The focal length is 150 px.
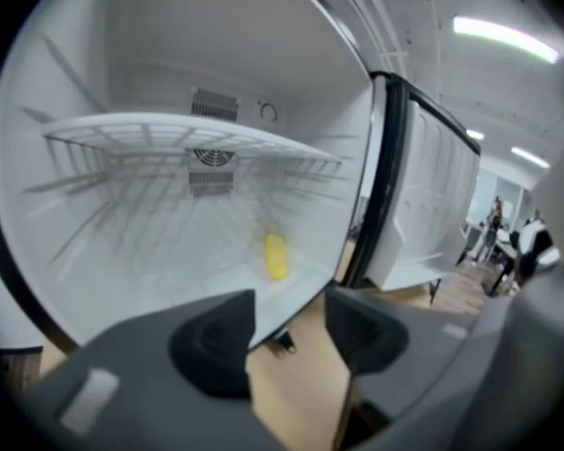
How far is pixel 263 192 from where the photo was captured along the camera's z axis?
359mm

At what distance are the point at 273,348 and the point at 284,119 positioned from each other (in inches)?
18.78

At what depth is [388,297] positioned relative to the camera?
31.8cm

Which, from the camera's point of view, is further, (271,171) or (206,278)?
(271,171)

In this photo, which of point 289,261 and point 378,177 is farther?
point 289,261

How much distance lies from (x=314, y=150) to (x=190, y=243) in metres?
0.280

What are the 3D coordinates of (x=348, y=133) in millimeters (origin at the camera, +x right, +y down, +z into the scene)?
(122, -169, 224)

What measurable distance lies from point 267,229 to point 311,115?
0.306 metres

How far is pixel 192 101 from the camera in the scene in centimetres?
17.5

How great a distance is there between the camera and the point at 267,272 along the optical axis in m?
0.310

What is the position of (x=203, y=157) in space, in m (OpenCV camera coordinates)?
(-0.141, -0.119, 0.229)

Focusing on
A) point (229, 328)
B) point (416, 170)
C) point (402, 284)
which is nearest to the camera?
point (229, 328)

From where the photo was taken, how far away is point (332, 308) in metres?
0.082

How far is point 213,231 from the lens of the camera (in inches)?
11.69

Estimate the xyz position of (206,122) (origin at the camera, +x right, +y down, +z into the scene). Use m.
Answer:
(-0.056, -0.075, 0.087)

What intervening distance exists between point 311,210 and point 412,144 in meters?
0.250

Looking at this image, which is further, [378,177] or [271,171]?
[271,171]

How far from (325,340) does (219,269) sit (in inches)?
10.06

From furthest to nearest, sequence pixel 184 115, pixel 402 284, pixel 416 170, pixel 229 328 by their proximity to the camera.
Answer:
pixel 402 284
pixel 416 170
pixel 184 115
pixel 229 328

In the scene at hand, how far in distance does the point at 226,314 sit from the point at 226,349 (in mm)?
22

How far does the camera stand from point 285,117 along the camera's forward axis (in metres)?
0.301

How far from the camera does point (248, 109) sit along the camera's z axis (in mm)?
247

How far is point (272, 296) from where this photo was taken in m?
0.254
